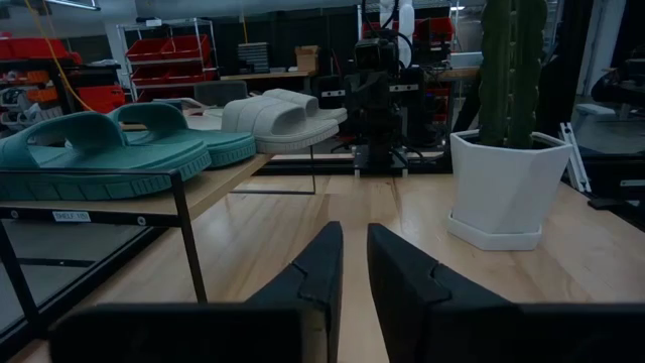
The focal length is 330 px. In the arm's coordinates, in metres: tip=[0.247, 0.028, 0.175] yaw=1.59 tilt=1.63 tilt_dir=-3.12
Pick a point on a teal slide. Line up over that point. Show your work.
Teal slide: pixel (232, 146)
Where the gripper would land: below the image
Gap right in the image: about -0.112 m
Gap up in the image: about 0.250 m
Image right, in the arm's axes = (cos(yaw), sin(yaw)) = (cos(1.59), sin(1.59)) = (-0.019, 1.000)
Image up, in the arm's axes = (-sin(yaw), cos(yaw)) = (-1.000, -0.019)
Move = gap right * image right + gap up * image up = -0.112 * (-0.019, 1.000) + 0.250 * (-1.000, -0.019) = (-0.248, -0.117) m
Target = tip + move = (0.247, 0.028) + (-0.248, -0.117) = (-0.001, -0.089) m
Length of the move = sqrt((-0.248)^2 + (-0.117)^2) = 0.274 m
Lined up before the move (within 0.02 m)? 0.274 >= 0.02, so no
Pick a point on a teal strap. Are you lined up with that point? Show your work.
Teal strap: pixel (159, 116)
Where the gripper would land: below the image
Gap right in the image: about -0.239 m
Gap up in the image: about 0.354 m
Image right, in the arm's axes = (cos(yaw), sin(yaw)) = (cos(1.59), sin(1.59)) = (-0.019, 1.000)
Image up, in the arm's axes = (-sin(yaw), cos(yaw)) = (-1.000, -0.019)
Move = gap right * image right + gap up * image up = -0.239 * (-0.019, 1.000) + 0.354 * (-1.000, -0.019) = (-0.349, -0.246) m
Target = tip + move = (0.247, 0.028) + (-0.349, -0.246) = (-0.102, -0.218) m
Length of the move = sqrt((-0.349)^2 + (-0.246)^2) = 0.427 m
Lined up (within 0.02 m)? 0.427 >= 0.02, so no
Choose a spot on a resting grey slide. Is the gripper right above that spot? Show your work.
Resting grey slide: pixel (265, 116)
Where the gripper would land: below the image
Gap right in the image: about -0.093 m
Gap up in the image: about 0.357 m
Image right, in the arm's axes = (cos(yaw), sin(yaw)) = (cos(1.59), sin(1.59)) = (-0.019, 1.000)
Image up, in the arm's axes = (-sin(yaw), cos(yaw)) = (-1.000, -0.019)
Move = gap right * image right + gap up * image up = -0.093 * (-0.019, 1.000) + 0.357 * (-1.000, -0.019) = (-0.355, -0.100) m
Target = tip + move = (0.247, 0.028) + (-0.355, -0.100) = (-0.108, -0.072) m
Length of the move = sqrt((-0.355)^2 + (-0.100)^2) = 0.369 m
Lined up (within 0.02 m)? 0.369 >= 0.02, so no
